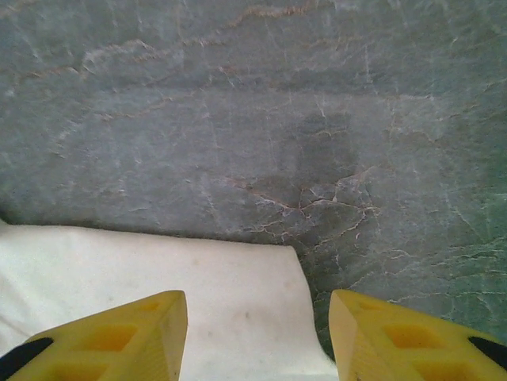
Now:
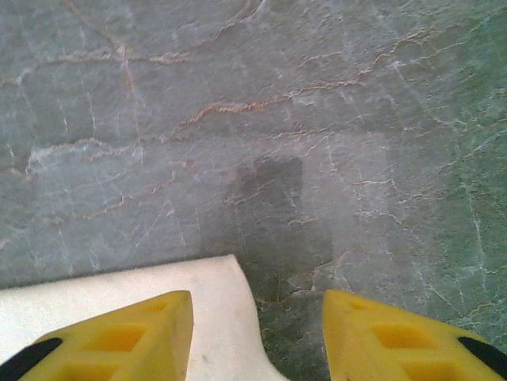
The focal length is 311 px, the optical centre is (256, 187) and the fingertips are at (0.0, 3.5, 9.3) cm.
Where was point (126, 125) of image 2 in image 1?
[169, 27]
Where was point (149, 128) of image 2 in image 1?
[190, 32]
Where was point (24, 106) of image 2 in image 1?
[80, 7]
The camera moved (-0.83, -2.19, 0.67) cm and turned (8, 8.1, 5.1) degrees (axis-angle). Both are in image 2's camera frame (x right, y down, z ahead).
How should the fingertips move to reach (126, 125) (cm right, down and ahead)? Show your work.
Same point in image 1: (169, 27)
Lens distortion: small
Corrected for the turn = (169, 27) rotated by (-8, -8.1, -5.1) degrees = (114, 82)
Shift in y = 82 - 125 = -43 px
Pixels from centre = 82 - 187 = -105 px
Depth = (focal length * move down - pixels from centre * move ahead) / shift = (311 * (-2.19) - (-105) * 0.67) / (-43) = (-681.09 - (-70.35)) / (-43) = -610.74 / (-43) = 14.2 cm
Right of the camera = (x - centre x) * depth / focal length = (126 - 256) * 14.2 / 311 = -5.9 cm
Down from the camera = (y - centre y) * depth / focal length = (125 - 187) * 14.2 / 311 = -2.8 cm
From the fingertips = (right, down, depth) - fingertips = (-5.9, -2.8, 14.2) - (0.0, 3.5, 9.3) = (-5.9, -6.3, 4.9) cm
Is that point where the fingertips would close? no
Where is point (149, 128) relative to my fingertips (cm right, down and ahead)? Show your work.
Same point in image 1: (190, 32)
Lens distortion: small
Corrected for the turn = (190, 32) rotated by (-8, -8.1, -5.1) degrees = (136, 86)
Shift in y = 86 - 128 = -42 px
Pixels from centre = 86 - 187 = -101 px
Depth = (focal length * move down - pixels from centre * move ahead) / shift = (311 * (-2.19) - (-101) * 0.67) / (-42) = (-681.09 - (-67.67)) / (-42) = -613.42 / (-42) = 14.6 cm
Right of the camera = (x - centre x) * depth / focal length = (149 - 256) * 14.6 / 311 = -5.0 cm
Down from the camera = (y - centre y) * depth / focal length = (128 - 187) * 14.6 / 311 = -2.8 cm
From the fingertips = (right, down, depth) - fingertips = (-5.0, -2.8, 14.6) - (0.0, 3.5, 9.3) = (-5.0, -6.3, 5.3) cm
Is that point where the fingertips would close? no
